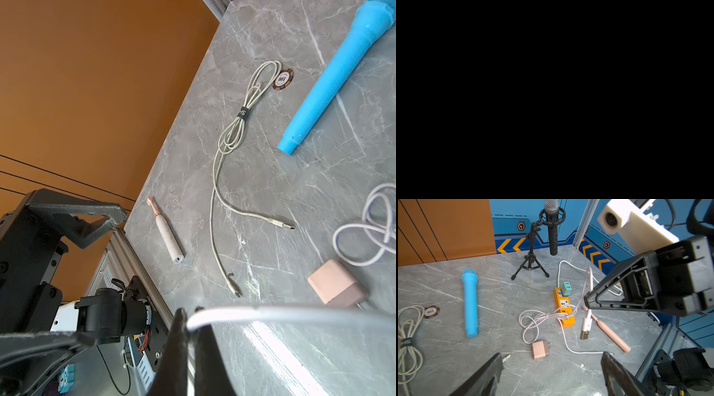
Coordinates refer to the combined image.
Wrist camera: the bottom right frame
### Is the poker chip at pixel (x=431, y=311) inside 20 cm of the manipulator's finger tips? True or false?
False.

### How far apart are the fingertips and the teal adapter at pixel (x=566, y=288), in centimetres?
About 34.0 cm.

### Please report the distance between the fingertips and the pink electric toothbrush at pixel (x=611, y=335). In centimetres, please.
About 40.3 cm.

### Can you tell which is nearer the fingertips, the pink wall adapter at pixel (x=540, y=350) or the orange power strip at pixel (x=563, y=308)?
The pink wall adapter.

